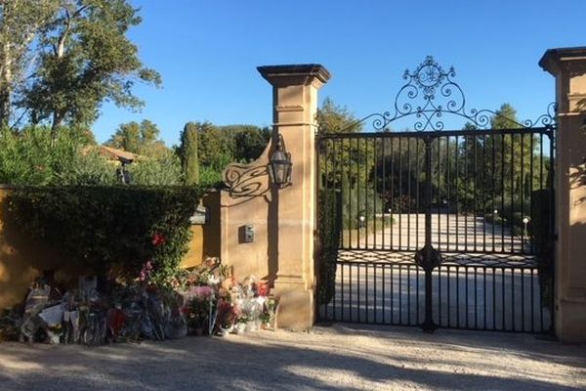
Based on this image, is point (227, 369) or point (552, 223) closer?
point (227, 369)

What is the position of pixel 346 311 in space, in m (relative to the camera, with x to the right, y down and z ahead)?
(0.80, 1.75, 8.91)

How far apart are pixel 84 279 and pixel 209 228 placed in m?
1.73

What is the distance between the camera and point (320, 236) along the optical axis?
7.96 meters

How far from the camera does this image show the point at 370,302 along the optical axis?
32.0ft

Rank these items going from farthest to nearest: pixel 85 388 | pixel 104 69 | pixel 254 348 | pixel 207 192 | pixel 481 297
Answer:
pixel 104 69 > pixel 481 297 > pixel 207 192 > pixel 254 348 > pixel 85 388

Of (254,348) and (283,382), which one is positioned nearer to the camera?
(283,382)

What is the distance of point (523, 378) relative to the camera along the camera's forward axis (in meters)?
5.45

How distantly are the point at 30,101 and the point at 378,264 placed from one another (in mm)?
20922

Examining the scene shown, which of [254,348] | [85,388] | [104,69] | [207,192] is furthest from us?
[104,69]

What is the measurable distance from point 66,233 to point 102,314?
109 cm

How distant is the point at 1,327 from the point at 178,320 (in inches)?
81.2

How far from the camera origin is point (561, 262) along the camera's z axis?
6797 millimetres

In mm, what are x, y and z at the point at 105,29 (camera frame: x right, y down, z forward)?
(-7800, -6904, 24562)

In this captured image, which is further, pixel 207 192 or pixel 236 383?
pixel 207 192

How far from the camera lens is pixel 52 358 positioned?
6.16 metres

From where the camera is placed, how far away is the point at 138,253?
24.1 feet

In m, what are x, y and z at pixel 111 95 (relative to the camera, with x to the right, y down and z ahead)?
(-7.89, -4.36, 25.66)

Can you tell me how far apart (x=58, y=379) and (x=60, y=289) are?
232cm

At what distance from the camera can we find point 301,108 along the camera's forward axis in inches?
295

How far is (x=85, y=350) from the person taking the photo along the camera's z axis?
650cm

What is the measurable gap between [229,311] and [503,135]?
3935 mm

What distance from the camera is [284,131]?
7.57 metres
